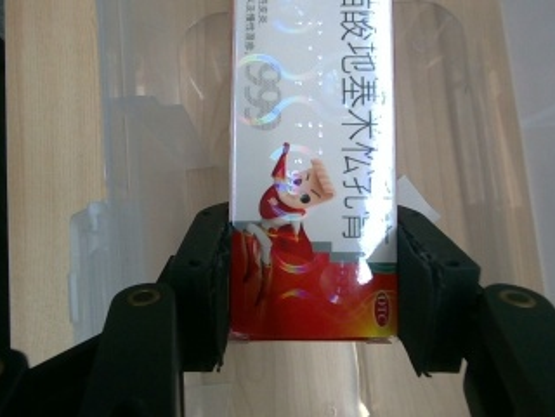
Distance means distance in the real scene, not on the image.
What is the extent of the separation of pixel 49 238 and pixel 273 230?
0.550ft

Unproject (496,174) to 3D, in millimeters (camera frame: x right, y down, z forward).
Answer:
(128, -20, 220)

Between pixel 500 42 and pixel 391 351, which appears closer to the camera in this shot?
pixel 391 351

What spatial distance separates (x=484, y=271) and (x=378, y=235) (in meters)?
0.158

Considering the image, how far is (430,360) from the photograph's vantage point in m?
0.077

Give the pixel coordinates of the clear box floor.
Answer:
(148, 148)

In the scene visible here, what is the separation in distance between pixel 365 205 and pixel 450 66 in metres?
0.178

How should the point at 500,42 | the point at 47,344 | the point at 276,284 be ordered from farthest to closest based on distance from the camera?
the point at 500,42 → the point at 47,344 → the point at 276,284

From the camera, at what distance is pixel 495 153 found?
221 mm

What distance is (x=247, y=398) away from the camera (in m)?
0.202

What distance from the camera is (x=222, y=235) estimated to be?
8.8 cm

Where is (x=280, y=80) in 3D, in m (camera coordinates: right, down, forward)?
(0.001, -0.032, 0.094)

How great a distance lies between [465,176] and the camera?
0.719ft

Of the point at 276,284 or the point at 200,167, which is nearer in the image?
the point at 276,284

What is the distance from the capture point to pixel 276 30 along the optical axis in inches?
3.75

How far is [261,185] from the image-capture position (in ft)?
0.303

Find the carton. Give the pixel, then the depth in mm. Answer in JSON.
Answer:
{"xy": [314, 252], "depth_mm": 91}

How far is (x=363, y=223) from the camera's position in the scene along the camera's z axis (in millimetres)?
91
